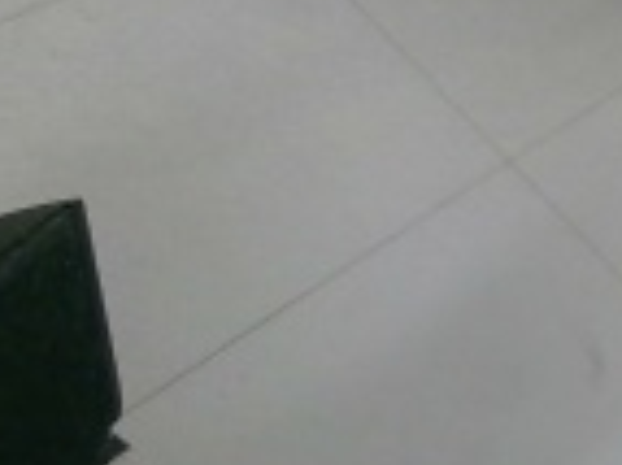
What's the camera's distance to the spot at 145,384?
0.184m
What's the distance from my viewpoint to the spot at 197,36?
0.229m
For this image, determine the depth of the spot at 571,367.
0.188m
the depth at the spot at 432,362?
0.188m
What's the camera's distance to the spot at 210,158?
0.211m
How far from the camera would you say the spot at 519,41 is?
0.233m
